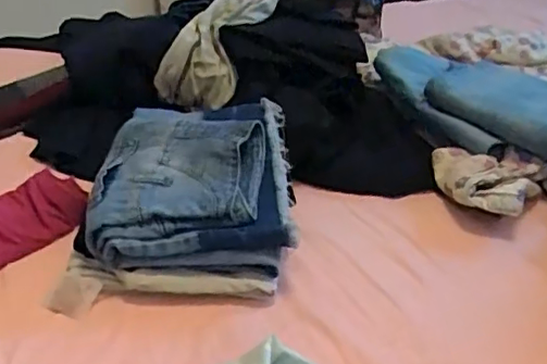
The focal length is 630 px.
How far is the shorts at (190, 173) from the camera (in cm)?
72.2
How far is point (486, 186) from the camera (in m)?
0.779
